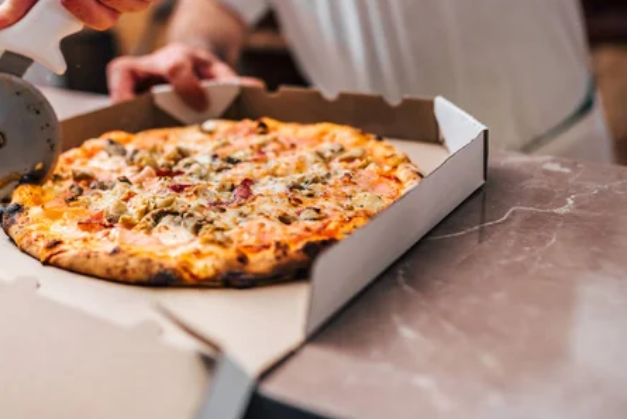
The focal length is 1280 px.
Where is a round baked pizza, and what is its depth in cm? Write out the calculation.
Location: (207, 203)
Endpoints: (4, 225), (419, 174)
Size in pixels = √((419 - 4)² + (225 - 174)²) = 418 px
Real size ≈ 26.7 cm
Distance from the camera = focal length · real size / size in pixels = 1280 · 26.7 / 418 = 81.8 cm
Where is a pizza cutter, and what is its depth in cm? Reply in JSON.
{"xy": [9, 107], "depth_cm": 86.5}
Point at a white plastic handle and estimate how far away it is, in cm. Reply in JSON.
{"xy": [45, 28], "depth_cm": 85.2}
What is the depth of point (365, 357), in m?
0.66
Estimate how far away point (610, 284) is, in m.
0.72
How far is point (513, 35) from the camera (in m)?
1.21
